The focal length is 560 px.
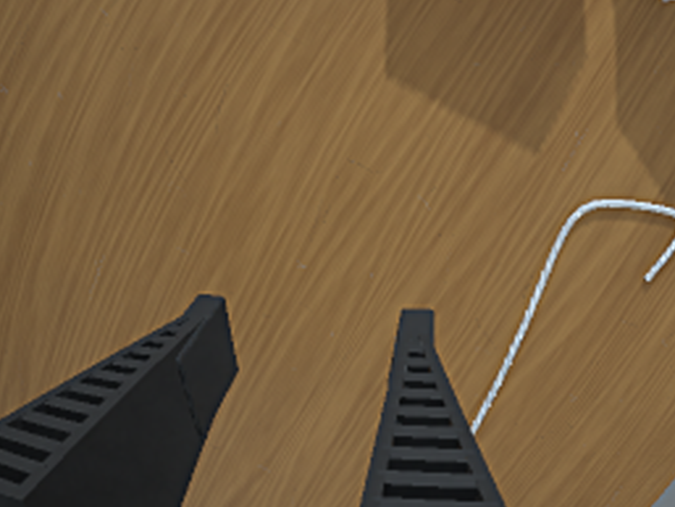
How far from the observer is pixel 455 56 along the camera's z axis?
213mm

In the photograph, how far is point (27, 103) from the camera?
0.701 ft

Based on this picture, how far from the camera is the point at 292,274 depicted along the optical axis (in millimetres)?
239

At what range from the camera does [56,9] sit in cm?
20.2

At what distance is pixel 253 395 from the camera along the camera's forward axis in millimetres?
257

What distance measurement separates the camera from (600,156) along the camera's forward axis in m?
0.226

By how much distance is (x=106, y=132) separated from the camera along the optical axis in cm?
21.9

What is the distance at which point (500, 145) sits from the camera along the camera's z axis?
0.735 ft

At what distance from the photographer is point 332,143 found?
22.3 cm
